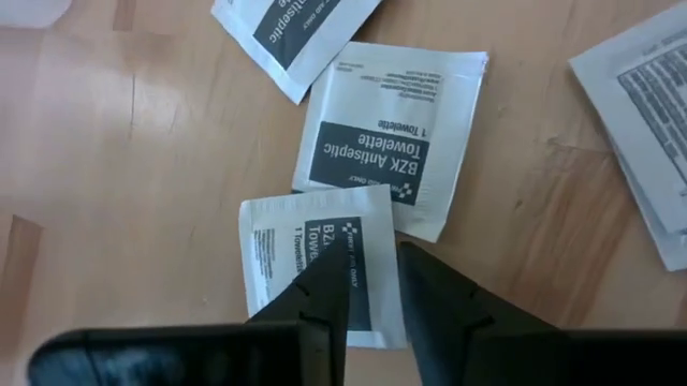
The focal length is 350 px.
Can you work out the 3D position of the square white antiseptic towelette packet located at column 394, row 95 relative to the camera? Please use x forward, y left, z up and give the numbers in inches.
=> (3.8, -0.5, 1.1)
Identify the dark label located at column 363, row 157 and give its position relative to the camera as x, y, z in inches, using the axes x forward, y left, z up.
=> (3.9, -0.2, 0.4)
